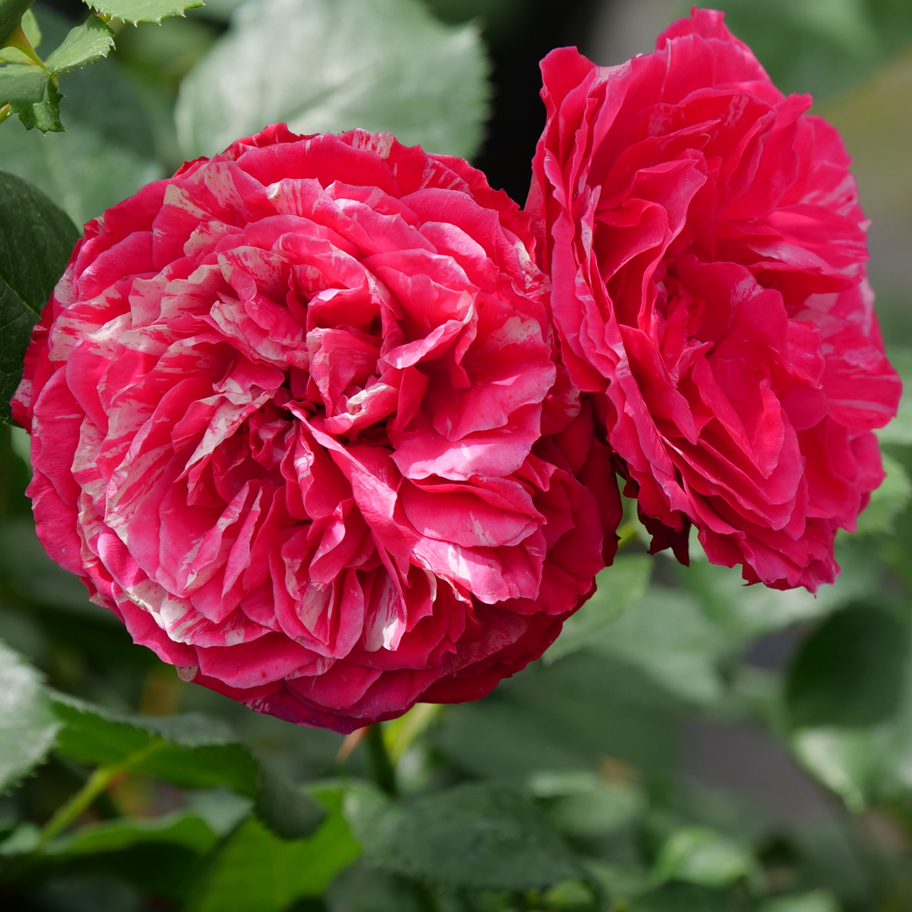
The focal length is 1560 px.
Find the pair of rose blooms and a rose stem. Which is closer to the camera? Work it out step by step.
Pair of rose blooms: at (460, 386), depth ≈ 22.0 cm
Rose stem: at (379, 760), depth ≈ 29.7 cm
Comparison: 22.0 < 29.7
Answer: pair of rose blooms
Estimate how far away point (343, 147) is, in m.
0.218
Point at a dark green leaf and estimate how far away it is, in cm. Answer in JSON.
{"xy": [460, 837], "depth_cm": 28.3}
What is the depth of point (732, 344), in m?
0.230
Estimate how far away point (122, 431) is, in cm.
21.7
